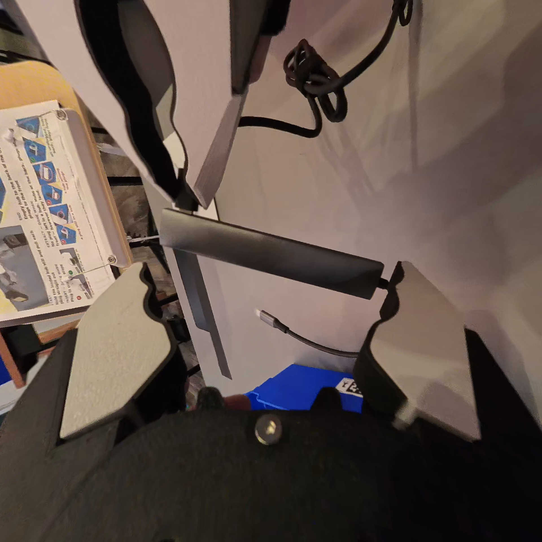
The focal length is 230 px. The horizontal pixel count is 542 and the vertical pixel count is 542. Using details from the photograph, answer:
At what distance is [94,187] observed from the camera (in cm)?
31.1

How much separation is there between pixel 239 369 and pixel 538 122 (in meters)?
0.577

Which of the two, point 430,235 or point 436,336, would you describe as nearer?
point 436,336

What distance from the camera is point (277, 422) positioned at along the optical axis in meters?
0.051

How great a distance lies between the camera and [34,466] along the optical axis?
47 millimetres

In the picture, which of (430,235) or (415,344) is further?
(430,235)

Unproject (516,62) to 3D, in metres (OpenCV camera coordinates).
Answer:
(0.161, -0.137, 0.149)

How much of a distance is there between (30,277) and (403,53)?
0.532 metres

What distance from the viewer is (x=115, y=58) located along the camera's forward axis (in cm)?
7.7

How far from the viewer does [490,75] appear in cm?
15.9

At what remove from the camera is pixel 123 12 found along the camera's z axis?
7.7 centimetres

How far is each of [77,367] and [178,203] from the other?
8.5cm

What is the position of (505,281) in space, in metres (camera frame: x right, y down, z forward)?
(0.190, 0.008, 0.184)

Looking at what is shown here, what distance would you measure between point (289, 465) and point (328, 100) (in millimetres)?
199

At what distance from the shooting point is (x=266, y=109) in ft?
0.942

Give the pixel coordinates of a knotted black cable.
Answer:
(316,79)

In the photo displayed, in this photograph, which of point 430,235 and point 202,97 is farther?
point 430,235

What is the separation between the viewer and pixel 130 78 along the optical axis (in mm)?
83
